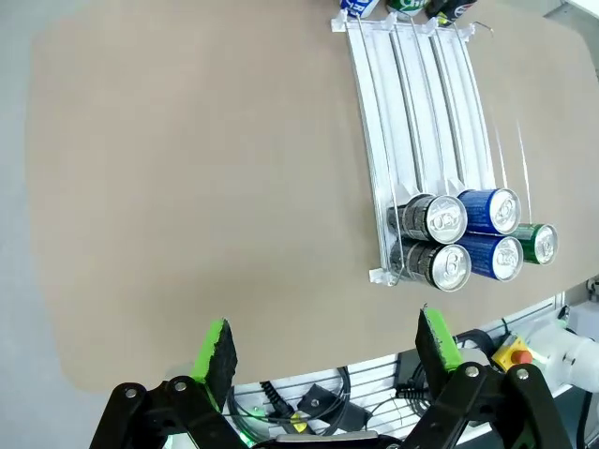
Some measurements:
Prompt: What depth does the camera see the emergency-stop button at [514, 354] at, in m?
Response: 0.601 metres

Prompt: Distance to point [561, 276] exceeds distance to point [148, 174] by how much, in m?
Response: 0.124 metres

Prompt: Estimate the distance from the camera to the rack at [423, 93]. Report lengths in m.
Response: 0.457 metres

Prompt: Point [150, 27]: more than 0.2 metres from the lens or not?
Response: yes

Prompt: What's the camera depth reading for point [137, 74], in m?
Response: 0.397 metres

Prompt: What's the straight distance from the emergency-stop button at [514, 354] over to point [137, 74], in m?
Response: 0.872 metres

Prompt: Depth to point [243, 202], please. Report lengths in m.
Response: 0.427 metres

